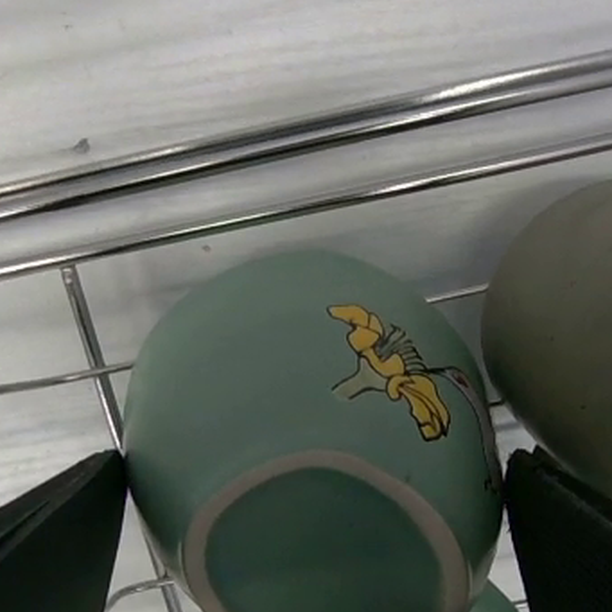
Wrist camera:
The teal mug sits 4.4 inches from the camera.
